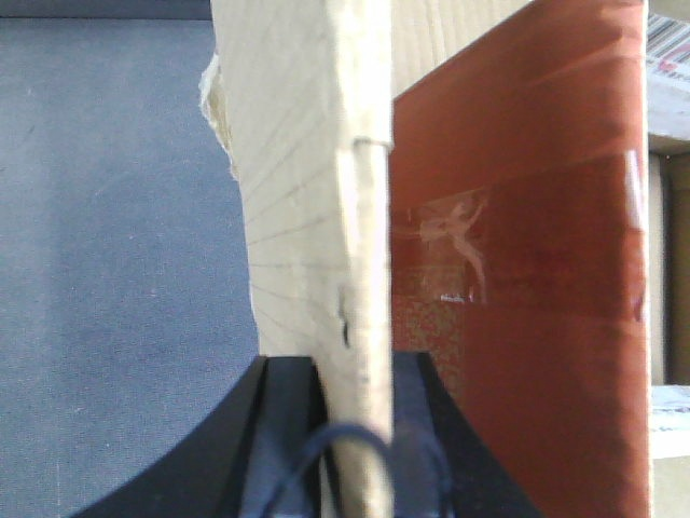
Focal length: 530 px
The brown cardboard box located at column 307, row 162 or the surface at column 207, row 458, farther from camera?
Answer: the brown cardboard box located at column 307, row 162
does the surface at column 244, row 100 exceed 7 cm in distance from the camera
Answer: yes
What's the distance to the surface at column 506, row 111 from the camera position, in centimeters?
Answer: 15.1 cm
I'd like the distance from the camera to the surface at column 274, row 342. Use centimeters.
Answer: 15.8 cm
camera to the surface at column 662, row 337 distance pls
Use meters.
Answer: 0.297 m
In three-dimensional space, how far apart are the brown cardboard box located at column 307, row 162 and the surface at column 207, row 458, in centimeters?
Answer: 5.2 cm
